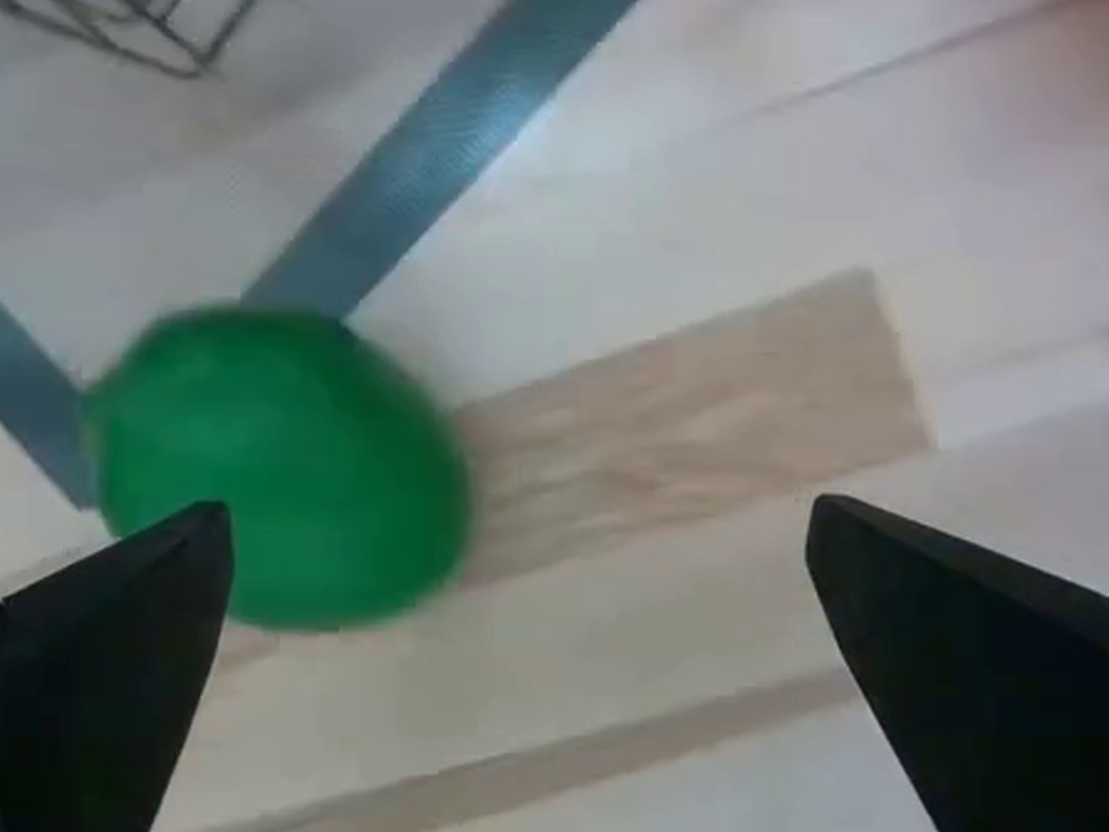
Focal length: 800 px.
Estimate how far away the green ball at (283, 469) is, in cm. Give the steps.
Actual size ~ 8.2 cm
Edge pixels: (127, 350), (437, 588)
Size in pixels = sqrt((437 - 127)**2 + (588 - 350)**2) = 391 px
Distance from the camera = focal length * actual size / size in pixels = 800 * 8.2 / 391 = 16.8 cm
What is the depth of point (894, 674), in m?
0.089
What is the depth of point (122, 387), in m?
0.162
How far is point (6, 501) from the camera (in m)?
0.233
